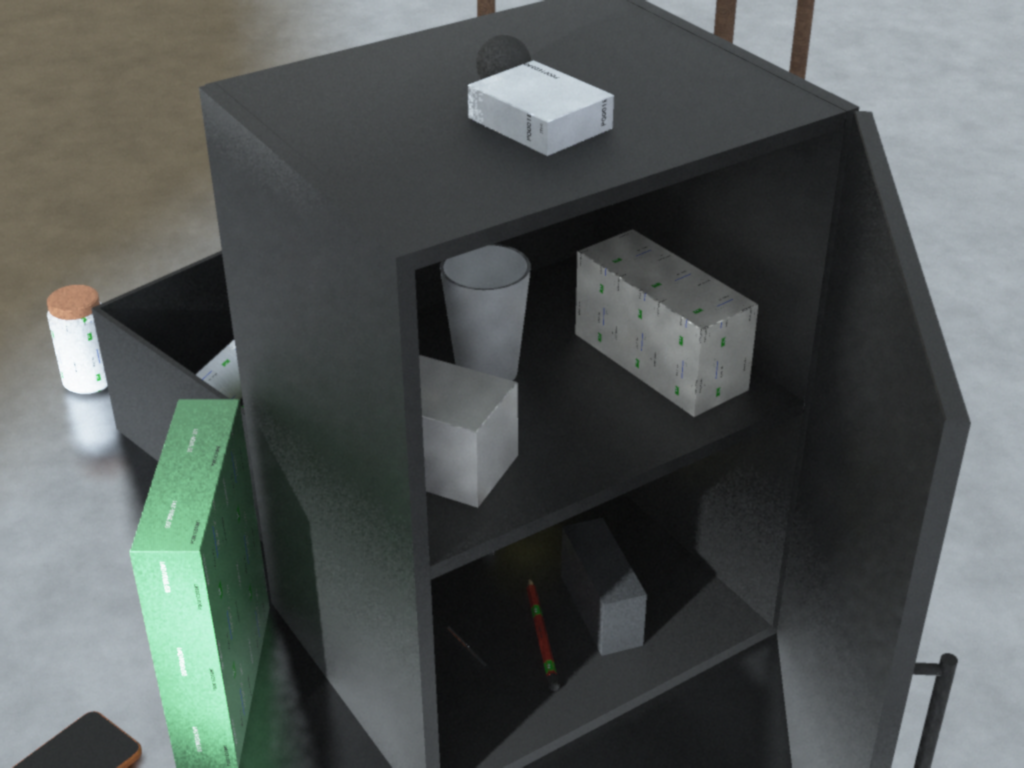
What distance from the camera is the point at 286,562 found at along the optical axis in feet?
4.46

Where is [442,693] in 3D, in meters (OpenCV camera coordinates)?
(-0.065, 0.290, 1.337)

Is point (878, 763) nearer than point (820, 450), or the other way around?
point (878, 763)

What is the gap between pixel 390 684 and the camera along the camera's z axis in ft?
3.97

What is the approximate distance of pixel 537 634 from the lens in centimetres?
139.1

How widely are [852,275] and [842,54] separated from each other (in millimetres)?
1641

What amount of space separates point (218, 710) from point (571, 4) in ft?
2.27

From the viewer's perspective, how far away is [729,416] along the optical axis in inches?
48.40

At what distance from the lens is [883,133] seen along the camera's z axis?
2.32 m

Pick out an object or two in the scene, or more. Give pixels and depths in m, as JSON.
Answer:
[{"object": "pencil", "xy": [542, 637], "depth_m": 1.383}, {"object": "box", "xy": [466, 429], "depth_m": 1.092}]

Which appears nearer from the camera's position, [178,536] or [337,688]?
[178,536]

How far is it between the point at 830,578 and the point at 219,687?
52.1 centimetres

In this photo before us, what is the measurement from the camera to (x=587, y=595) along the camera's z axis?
1.38 meters

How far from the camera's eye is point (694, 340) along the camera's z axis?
1.19m

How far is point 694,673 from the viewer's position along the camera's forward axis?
1369mm

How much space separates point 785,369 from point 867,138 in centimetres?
26.6

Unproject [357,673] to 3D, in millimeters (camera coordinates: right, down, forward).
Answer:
(-139, 260, 1280)
